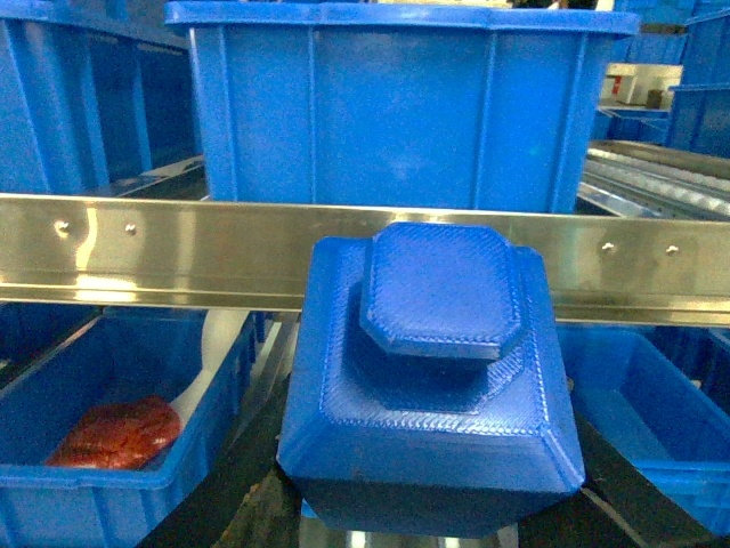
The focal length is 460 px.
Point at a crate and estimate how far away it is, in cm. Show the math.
Position in the image: (333, 103)
Opposite edges: (198, 98), (592, 112)
Apparent size = sqrt((592 - 198)^2 + (112 - 98)^2) = 394 px
Actual size: about 30.4 cm
Distance = focal length * actual size / apparent size = 460 * 30.4 / 394 = 35.5 cm
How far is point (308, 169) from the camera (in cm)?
37.3
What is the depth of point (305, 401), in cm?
6.4
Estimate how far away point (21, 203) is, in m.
0.359
